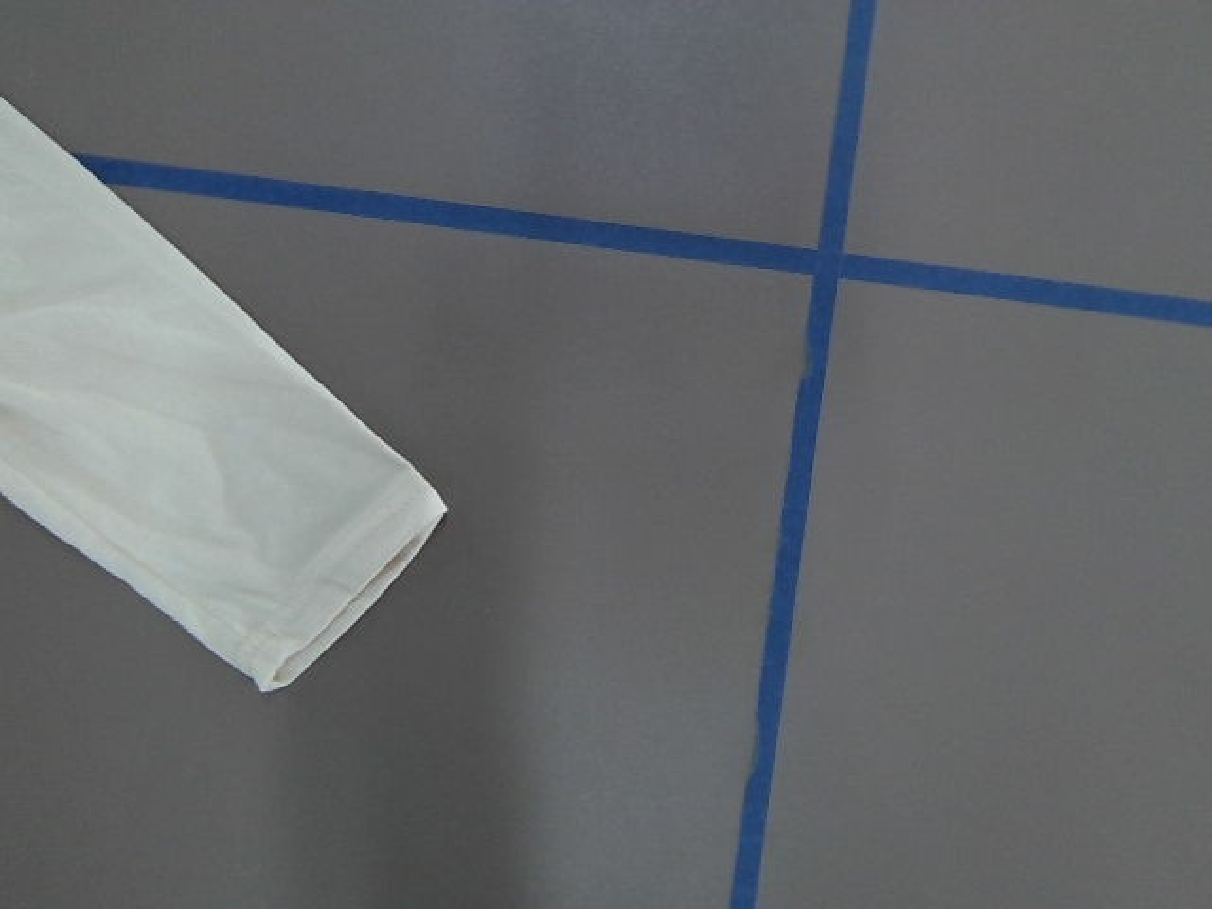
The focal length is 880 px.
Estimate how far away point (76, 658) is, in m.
0.34
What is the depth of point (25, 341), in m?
0.33
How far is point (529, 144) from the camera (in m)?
0.34
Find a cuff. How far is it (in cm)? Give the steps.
Pixel: (324, 589)
Opposite edges: (254, 679), (429, 485)
Size in pixels = √((429 − 254)² + (679 − 485)²) = 261 px
Actual size ≈ 9.8 cm
Depth = focal length × actual size / size in pixels = 880 × 9.8 / 261 = 33.0 cm
